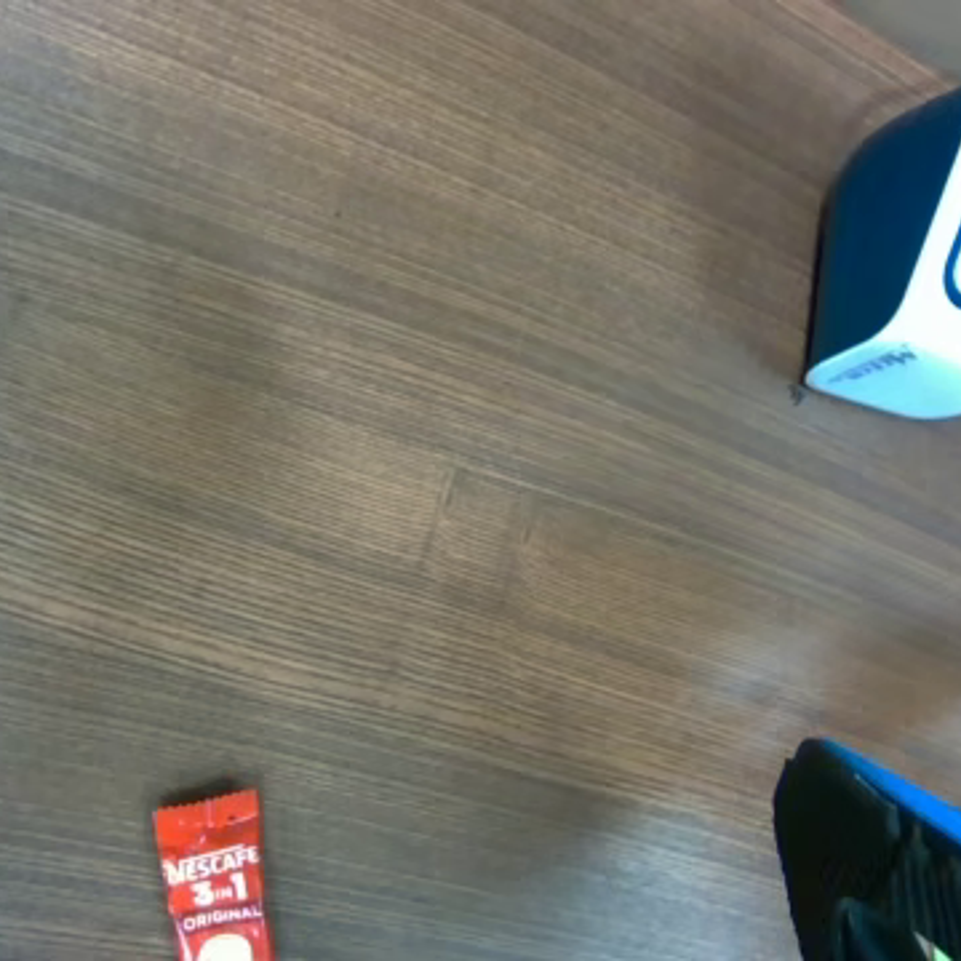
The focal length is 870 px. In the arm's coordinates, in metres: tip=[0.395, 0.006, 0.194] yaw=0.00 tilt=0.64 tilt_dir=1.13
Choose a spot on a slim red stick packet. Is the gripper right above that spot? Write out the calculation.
Slim red stick packet: at (204, 831)
Spot straight below the gripper: (164, 650)
Offset right in the picture ≈ 0.014 m
Offset up in the picture ≈ -0.059 m
Picture right, in the arm's axes = (cos(yaw), sin(yaw)) = (cos(0.00), sin(0.00)) = (1.000, 0.000)
Picture up, in the arm's axes = (-sin(yaw), cos(yaw)) = (0.000, 1.000)
Move = offset right · picture right + offset up · picture up = 0.014 · (1.000, 0.000) + (-0.059) · (0.000, 1.000) = (0.014, -0.059) m
Goal = tip + move = (0.395, 0.006) + (0.014, -0.059) = (0.409, -0.053) m
Distance to move = √(0.014² + (-0.059)²) = 0.061 m
Lined up (within 0.02 m)? 0.061 ≥ 0.02, so no
